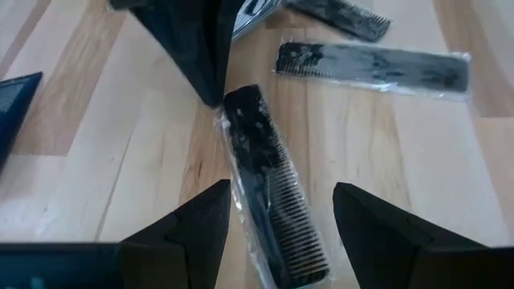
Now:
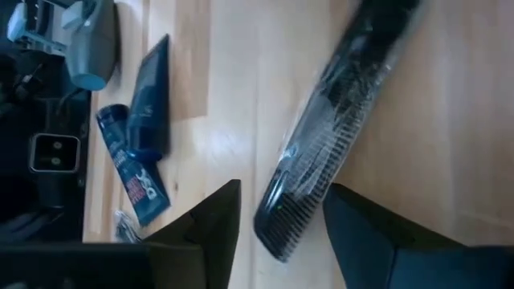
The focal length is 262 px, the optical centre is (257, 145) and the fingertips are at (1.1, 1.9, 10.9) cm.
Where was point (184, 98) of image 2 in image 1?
[41, 133]
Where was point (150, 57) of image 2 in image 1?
[9, 84]
